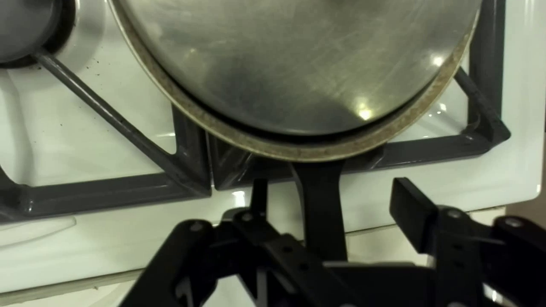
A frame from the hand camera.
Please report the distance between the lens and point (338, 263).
3.9 in

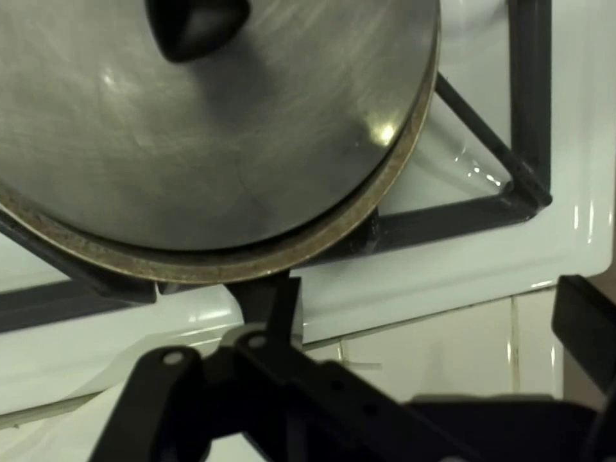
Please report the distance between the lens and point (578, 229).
11.2 in

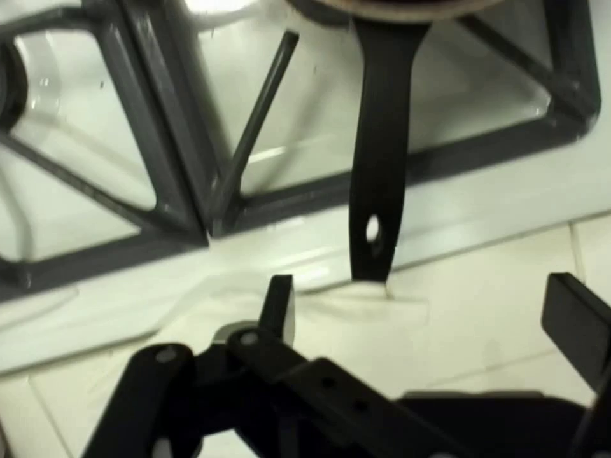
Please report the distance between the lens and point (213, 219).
10.4 in

